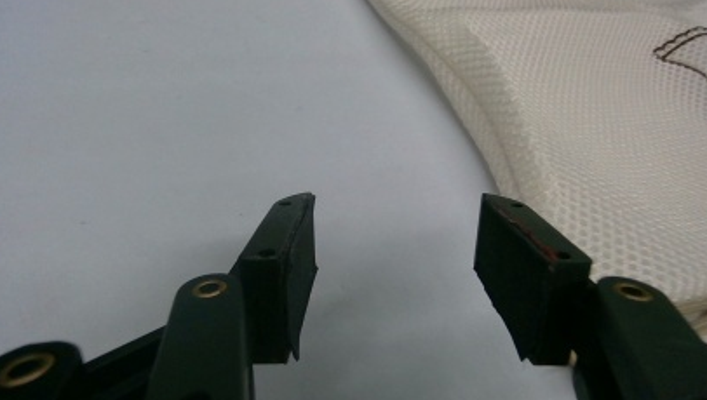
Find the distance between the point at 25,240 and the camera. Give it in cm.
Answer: Approx. 12.1 cm.
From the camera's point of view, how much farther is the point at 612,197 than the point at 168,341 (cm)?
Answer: Approx. 9.6 cm.
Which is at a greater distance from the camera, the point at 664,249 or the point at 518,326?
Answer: The point at 664,249.
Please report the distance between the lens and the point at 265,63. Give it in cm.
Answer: Approx. 18.9 cm.
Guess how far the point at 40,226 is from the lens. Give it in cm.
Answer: Approx. 12.5 cm.
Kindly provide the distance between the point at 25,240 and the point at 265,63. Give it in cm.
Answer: Approx. 12.2 cm.
